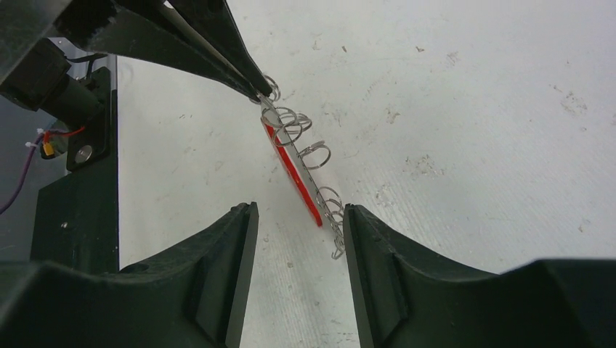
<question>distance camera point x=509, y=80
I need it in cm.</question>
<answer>31.5 cm.</answer>
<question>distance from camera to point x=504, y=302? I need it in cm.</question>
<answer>3.9 cm.</answer>
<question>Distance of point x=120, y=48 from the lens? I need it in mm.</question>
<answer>121 mm.</answer>
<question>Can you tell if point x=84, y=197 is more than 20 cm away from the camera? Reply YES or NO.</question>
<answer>YES.</answer>
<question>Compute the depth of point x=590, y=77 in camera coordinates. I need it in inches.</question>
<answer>11.4 in.</answer>
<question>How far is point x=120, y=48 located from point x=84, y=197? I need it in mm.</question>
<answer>390 mm.</answer>
